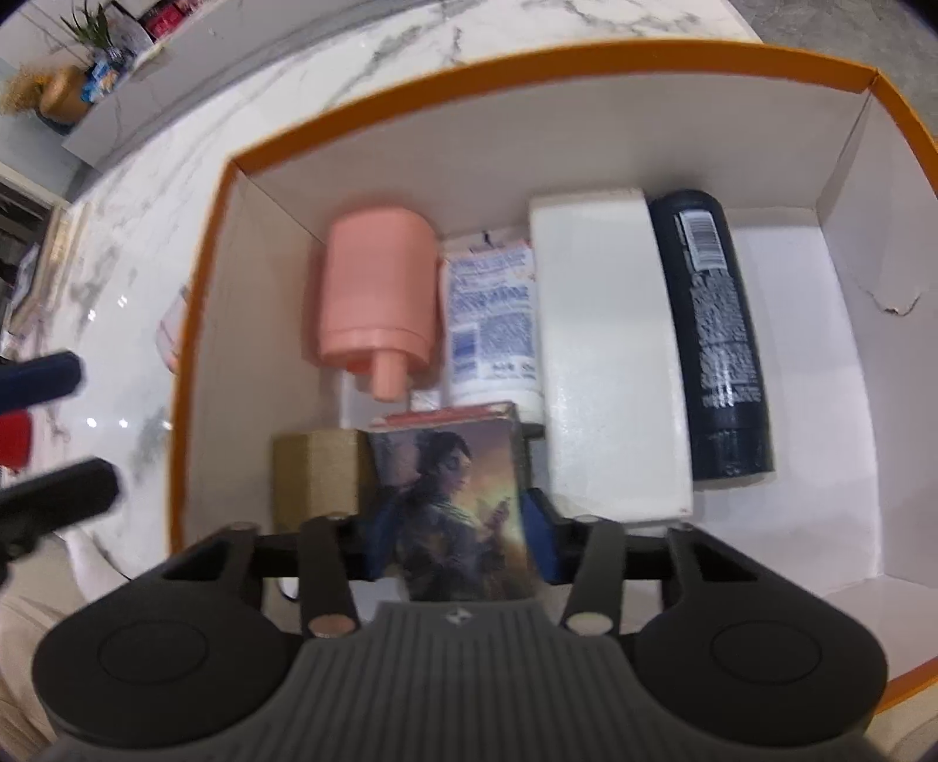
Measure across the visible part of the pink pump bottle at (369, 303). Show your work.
Actual size ≈ 5.8 cm
Edge pixels: (317, 300), (439, 307)
Apparent size = √((439 − 317)² + (307 − 300)²) = 122 px
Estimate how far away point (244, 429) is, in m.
0.156
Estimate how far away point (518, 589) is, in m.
0.125
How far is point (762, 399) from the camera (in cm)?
15.4
